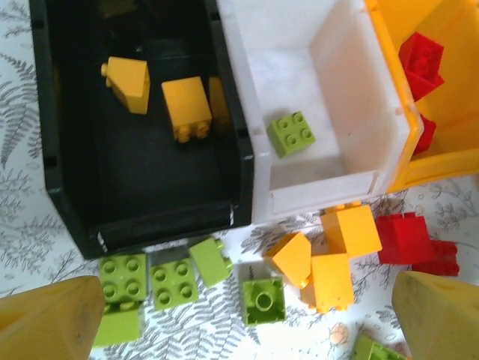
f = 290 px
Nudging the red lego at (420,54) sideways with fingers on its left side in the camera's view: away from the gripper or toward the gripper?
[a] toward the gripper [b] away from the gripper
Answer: b
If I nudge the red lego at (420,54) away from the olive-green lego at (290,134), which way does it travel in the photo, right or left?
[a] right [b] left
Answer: a
